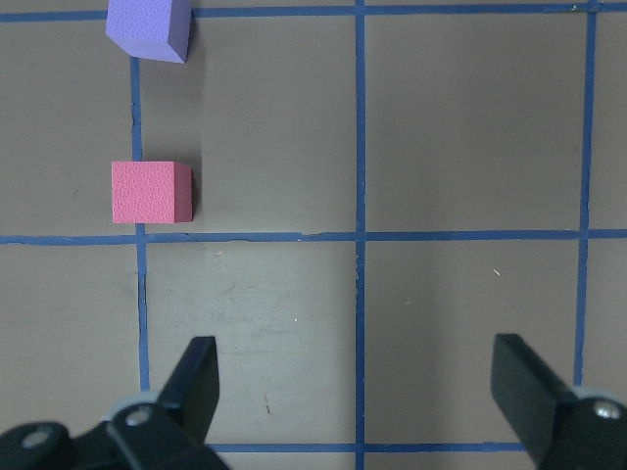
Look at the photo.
To center on the pinkish-red block at (150,192), the arm must translate left.
To be in line with the purple block at (148,29), the fingertips should slide 179 mm left.
